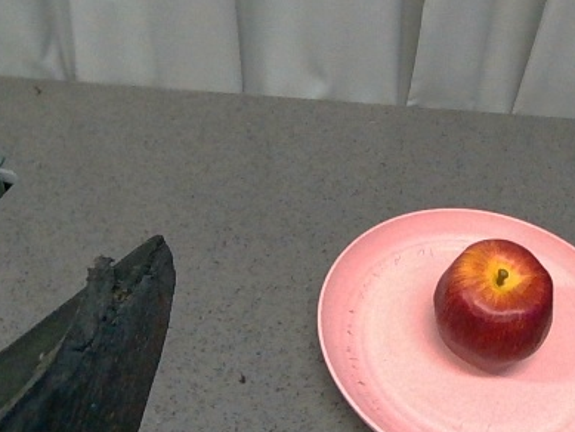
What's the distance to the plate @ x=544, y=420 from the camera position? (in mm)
approx. 376 mm
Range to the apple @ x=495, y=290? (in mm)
approx. 374 mm
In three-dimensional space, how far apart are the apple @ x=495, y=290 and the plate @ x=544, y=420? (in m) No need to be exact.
approx. 0.09 m
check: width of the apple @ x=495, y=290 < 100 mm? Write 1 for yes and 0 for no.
1
